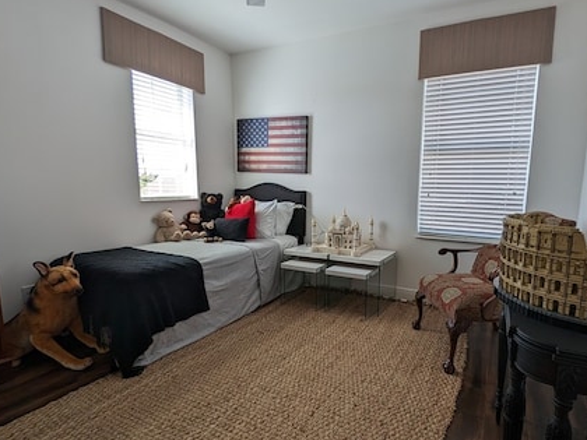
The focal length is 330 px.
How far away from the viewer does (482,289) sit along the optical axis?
2.01m

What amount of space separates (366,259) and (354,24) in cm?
235

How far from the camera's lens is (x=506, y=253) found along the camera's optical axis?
108cm

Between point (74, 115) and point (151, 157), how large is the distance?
2.40 ft

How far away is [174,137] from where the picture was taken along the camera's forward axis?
151 inches

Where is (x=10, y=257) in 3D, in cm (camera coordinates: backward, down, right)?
(-272, 29, -202)

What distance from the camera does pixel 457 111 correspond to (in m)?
2.93

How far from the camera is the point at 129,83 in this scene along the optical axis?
3.36 metres

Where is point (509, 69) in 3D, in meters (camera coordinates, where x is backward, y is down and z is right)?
(-2.66, -1.32, 1.90)

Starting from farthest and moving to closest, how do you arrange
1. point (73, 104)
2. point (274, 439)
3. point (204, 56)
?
point (204, 56) > point (73, 104) > point (274, 439)

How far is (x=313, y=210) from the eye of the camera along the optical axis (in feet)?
12.7

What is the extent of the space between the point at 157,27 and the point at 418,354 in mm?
3854

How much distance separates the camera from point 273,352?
2390mm

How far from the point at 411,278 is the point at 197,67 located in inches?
131

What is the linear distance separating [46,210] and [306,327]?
226cm

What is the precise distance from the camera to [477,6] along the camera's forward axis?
275cm

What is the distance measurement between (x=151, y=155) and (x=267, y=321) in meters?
2.08

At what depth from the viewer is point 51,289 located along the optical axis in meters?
2.38

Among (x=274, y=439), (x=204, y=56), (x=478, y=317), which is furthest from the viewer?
(x=204, y=56)

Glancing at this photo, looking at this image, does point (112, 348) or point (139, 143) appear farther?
point (139, 143)

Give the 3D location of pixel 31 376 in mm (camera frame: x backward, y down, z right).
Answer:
(-2290, 992, -1608)

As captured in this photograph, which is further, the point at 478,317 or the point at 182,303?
the point at 182,303

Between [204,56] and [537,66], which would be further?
[204,56]
